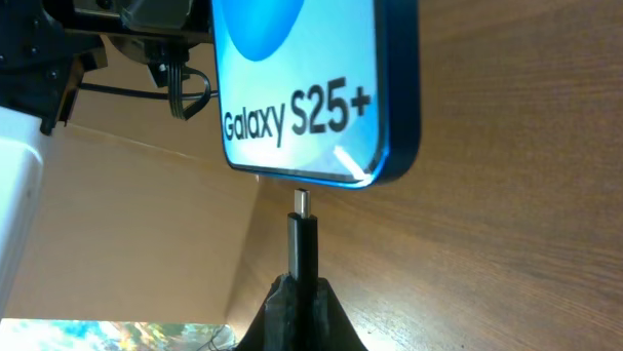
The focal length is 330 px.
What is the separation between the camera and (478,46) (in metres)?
0.420

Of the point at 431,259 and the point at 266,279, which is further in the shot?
the point at 266,279

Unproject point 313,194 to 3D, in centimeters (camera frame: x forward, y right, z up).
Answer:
(65.9, 0.4, -3.7)

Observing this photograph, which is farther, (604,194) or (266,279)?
(266,279)

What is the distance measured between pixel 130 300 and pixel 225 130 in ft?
2.709

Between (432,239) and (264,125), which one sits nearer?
(264,125)

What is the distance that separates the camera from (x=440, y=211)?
0.411 m

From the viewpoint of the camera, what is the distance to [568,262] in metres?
0.292

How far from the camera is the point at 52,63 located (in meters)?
0.172

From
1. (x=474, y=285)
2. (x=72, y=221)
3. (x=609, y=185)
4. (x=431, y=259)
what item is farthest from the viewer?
(x=72, y=221)

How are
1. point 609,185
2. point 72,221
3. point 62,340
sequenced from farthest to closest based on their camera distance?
point 62,340 → point 72,221 → point 609,185

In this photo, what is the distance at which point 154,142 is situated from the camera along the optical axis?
734 millimetres

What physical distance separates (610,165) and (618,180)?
0.55 inches

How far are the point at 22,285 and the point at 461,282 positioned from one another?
2.681ft

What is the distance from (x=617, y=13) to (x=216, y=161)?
0.722m

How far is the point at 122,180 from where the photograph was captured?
718mm

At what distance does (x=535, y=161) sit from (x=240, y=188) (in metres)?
0.649

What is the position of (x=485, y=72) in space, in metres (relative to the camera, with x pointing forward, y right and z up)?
(0.403, 0.212, 0.126)

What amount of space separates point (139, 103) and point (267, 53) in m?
0.740

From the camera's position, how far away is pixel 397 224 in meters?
0.463

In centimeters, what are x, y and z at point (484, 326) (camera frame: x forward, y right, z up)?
(33.7, 17.5, -15.3)

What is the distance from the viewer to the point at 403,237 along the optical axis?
0.449m

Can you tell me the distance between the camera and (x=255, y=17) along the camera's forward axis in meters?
0.080
